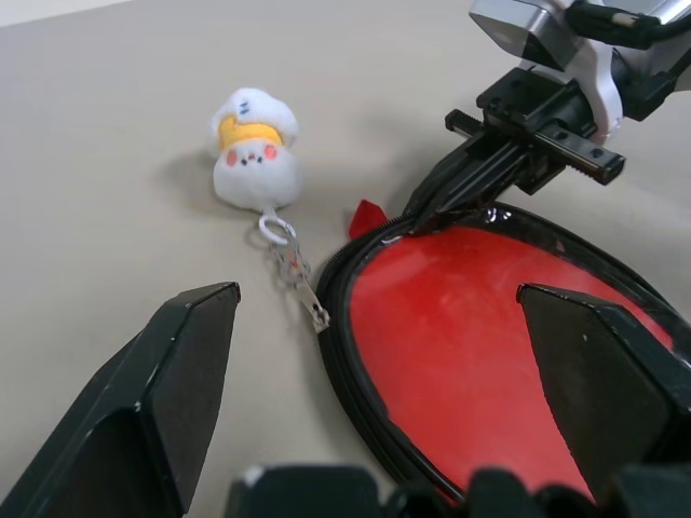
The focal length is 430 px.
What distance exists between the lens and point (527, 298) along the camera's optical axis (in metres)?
0.103

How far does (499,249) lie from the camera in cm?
24.4

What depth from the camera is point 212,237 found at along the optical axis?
223mm

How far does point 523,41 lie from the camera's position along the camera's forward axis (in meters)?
0.195

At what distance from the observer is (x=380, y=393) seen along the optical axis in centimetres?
17.5

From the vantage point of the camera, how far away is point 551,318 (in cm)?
9.0

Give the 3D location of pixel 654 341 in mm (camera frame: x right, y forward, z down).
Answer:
(51, 69, 13)

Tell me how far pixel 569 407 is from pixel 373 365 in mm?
108

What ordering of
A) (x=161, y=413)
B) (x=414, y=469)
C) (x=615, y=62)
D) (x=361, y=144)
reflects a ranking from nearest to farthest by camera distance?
(x=161, y=413), (x=414, y=469), (x=615, y=62), (x=361, y=144)

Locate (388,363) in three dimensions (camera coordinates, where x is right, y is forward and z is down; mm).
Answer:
(19, 186, 44)

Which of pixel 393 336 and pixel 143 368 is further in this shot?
pixel 393 336

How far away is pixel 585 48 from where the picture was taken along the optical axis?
0.188 m

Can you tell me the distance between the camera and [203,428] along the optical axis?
0.254 ft

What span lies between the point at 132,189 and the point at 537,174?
0.224 m

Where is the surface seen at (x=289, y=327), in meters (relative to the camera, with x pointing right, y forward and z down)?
(-0.025, 0.197, 0.031)

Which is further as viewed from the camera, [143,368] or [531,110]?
[531,110]

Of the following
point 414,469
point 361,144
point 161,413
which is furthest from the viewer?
point 361,144

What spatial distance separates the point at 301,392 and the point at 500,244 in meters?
0.144

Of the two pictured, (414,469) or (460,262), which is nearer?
(414,469)

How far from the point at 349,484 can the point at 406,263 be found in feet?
0.589

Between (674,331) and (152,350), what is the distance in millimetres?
263

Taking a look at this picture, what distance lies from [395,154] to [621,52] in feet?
0.457

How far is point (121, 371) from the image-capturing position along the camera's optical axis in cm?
6.4
